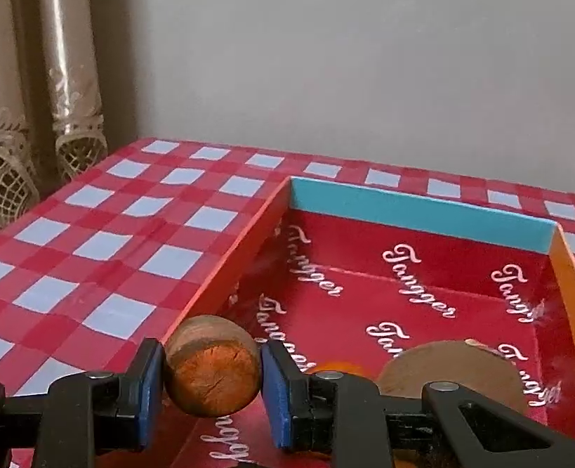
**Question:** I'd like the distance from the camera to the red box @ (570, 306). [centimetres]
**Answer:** 23.2

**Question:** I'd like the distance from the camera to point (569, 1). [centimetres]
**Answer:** 41.7

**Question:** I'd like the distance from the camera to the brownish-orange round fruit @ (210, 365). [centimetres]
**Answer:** 13.3

